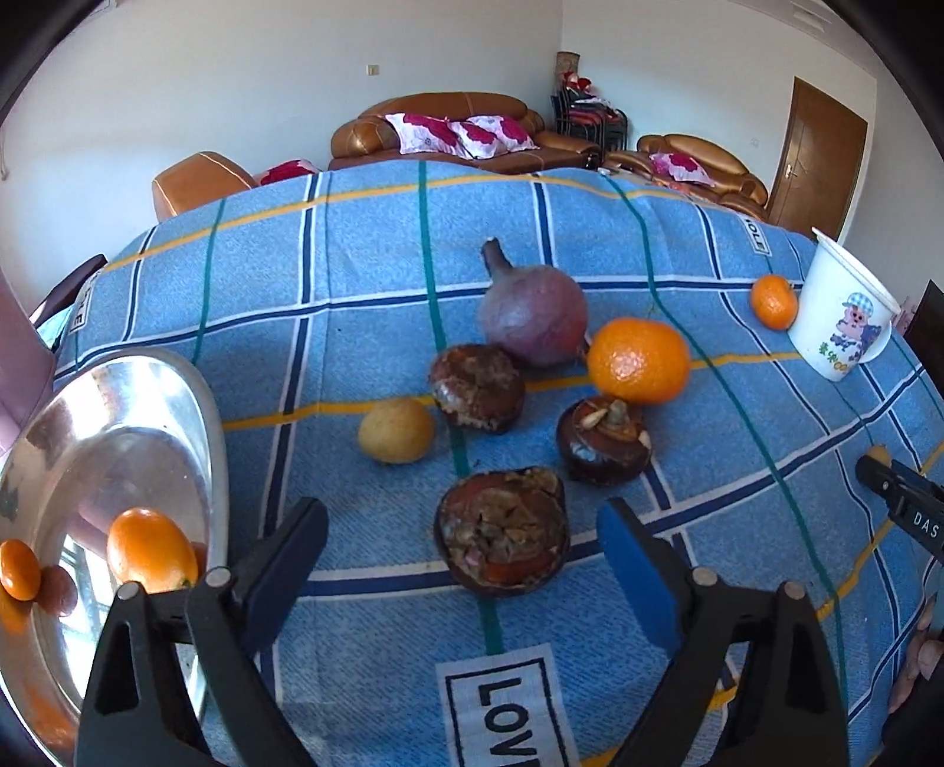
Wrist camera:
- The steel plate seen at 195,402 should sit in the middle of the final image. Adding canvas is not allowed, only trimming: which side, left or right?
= right
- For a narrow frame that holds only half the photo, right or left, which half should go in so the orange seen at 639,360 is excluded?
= left
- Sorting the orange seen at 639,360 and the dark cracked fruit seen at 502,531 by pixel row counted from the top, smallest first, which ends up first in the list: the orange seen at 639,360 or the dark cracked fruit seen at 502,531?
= the orange
